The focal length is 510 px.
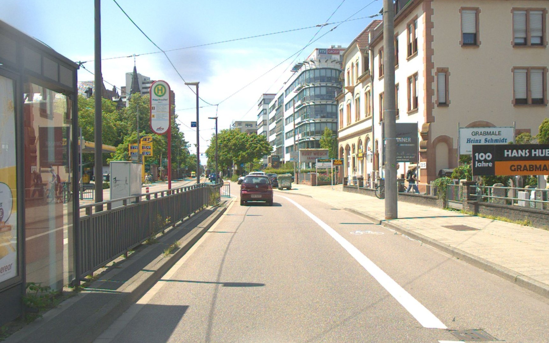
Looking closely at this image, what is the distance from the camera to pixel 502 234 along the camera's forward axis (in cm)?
1168

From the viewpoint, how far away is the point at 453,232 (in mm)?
12354

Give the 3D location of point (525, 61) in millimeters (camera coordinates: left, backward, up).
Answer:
(-14934, -30462, 6212)

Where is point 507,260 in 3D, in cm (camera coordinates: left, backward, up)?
(-390, -859, -142)

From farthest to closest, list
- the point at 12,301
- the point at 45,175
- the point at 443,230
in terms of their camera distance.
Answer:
1. the point at 443,230
2. the point at 45,175
3. the point at 12,301

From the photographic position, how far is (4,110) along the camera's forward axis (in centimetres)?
451

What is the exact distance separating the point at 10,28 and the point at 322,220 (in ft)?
44.3

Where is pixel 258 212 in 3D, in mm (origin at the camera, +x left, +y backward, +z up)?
(648, -20535, -1575)

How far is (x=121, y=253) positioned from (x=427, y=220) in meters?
10.1

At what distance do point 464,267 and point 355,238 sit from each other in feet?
13.3

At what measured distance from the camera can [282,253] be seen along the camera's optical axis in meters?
10.0

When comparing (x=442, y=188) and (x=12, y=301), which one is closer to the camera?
(x=12, y=301)

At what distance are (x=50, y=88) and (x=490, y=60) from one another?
95.8 feet

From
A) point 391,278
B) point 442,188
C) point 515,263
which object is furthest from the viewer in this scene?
point 442,188

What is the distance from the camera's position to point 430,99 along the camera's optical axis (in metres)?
30.1

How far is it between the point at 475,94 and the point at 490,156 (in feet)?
47.0

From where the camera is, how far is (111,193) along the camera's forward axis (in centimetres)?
918

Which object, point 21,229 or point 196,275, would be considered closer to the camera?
point 21,229

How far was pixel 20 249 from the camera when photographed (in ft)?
15.5

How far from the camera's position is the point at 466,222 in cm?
1434

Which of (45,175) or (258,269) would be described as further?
(258,269)

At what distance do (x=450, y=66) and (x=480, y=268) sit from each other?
78.3 feet

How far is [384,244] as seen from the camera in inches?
447
